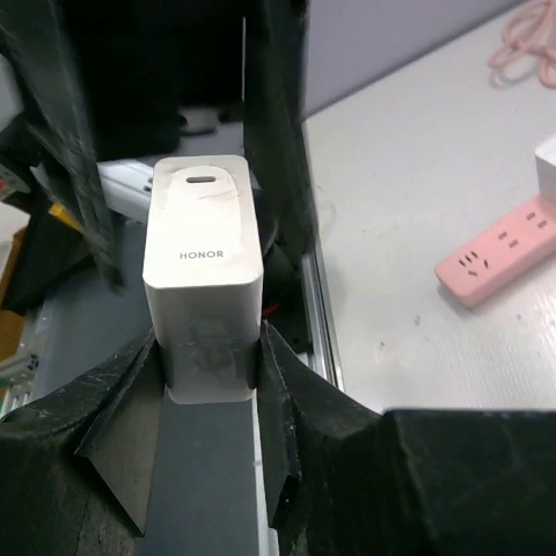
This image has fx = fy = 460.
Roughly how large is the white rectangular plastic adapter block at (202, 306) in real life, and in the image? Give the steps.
Physical size ≈ 7.5 cm
Endpoints: (202, 156), (202, 402)
Size in pixels = 402 - 156 = 246 px
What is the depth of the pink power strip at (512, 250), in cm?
40.1
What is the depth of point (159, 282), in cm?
10.4
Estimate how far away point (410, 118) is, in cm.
58.3
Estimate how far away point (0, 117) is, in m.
0.391
